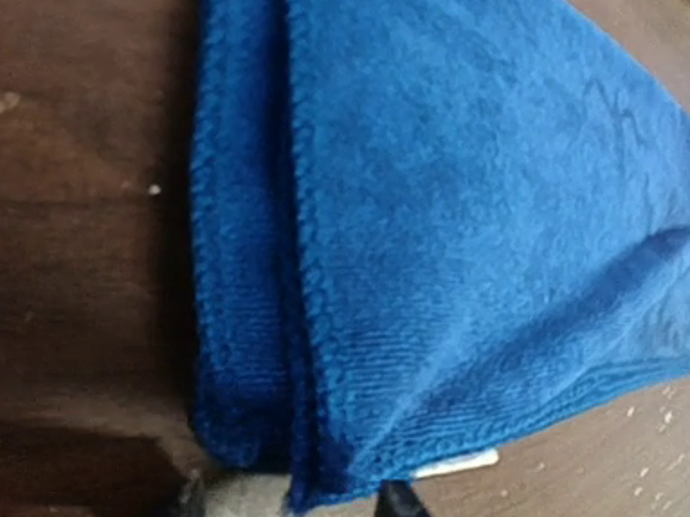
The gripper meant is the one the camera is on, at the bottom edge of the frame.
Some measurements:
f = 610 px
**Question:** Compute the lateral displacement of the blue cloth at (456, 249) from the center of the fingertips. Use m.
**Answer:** right 0.04 metres

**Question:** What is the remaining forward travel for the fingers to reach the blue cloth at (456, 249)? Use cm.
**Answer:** 5 centimetres

